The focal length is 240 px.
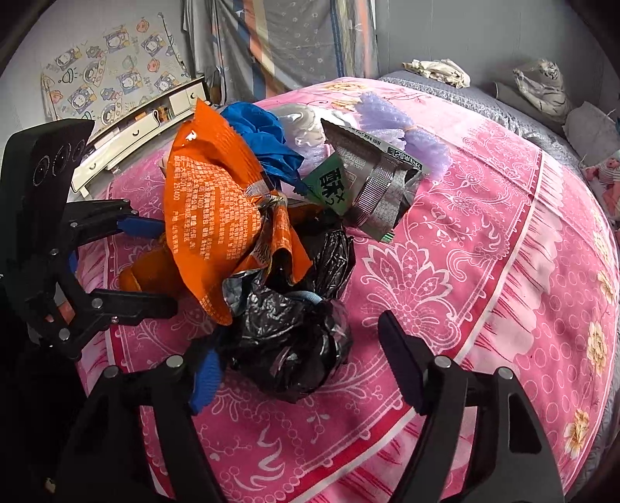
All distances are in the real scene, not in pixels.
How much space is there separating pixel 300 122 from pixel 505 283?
19.5 centimetres

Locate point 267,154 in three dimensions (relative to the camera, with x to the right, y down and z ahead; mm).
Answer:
(-25, -57, 131)

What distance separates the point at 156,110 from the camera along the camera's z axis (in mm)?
1846

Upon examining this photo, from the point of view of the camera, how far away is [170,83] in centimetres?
189.1

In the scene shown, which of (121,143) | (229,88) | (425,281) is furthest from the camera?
(229,88)

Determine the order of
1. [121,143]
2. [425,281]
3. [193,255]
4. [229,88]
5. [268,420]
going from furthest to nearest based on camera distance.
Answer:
[229,88] → [121,143] → [425,281] → [268,420] → [193,255]

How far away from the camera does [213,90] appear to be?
7.323 ft

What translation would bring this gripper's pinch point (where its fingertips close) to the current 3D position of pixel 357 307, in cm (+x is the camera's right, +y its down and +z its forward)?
(2.6, -0.4, 0.6)

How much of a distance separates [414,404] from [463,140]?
0.351 m

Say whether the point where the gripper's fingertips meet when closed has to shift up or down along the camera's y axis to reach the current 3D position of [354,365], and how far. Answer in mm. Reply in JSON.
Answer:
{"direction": "down", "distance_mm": 24}

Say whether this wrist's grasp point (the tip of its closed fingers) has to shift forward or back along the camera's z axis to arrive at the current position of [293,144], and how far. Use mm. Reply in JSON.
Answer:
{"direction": "forward", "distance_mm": 44}

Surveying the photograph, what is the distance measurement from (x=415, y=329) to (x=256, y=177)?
11.7cm

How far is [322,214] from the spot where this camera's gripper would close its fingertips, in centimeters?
6.2

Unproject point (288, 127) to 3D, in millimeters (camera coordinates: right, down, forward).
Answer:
(-15, -91, 158)

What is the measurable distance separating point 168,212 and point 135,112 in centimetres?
283.9

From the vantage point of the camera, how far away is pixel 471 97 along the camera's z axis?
945mm

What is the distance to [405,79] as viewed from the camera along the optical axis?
1042mm

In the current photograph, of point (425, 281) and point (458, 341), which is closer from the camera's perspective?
point (458, 341)

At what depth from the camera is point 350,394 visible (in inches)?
4.11

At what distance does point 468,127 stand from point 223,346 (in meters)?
0.440

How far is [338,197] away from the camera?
0.148 m

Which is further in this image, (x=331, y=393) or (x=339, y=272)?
(x=339, y=272)

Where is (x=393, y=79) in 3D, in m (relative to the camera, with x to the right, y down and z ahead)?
(0.490, -1.014, 1.064)

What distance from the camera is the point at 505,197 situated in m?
0.189

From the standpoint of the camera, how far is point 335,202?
0.487 ft

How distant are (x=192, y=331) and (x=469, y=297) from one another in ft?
0.591

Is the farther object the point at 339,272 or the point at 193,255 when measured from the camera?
the point at 339,272
